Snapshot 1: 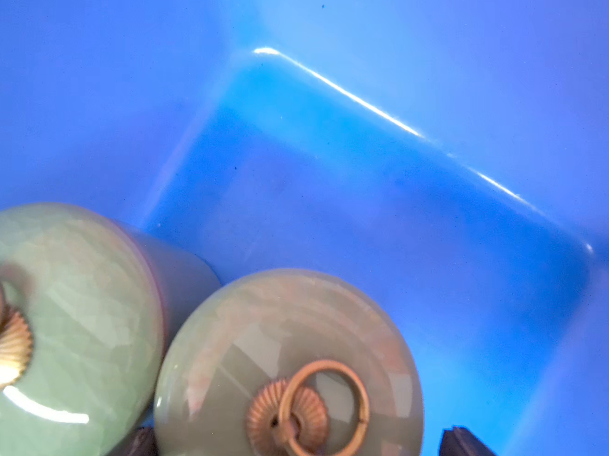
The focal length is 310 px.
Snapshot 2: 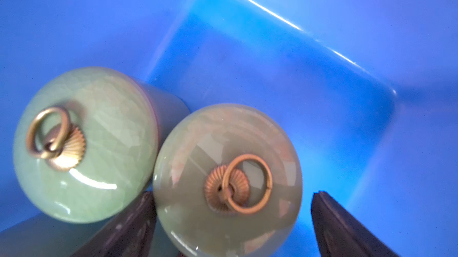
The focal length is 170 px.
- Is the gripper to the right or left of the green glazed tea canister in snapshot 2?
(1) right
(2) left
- 1
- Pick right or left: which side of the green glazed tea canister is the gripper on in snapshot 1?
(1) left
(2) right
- 2
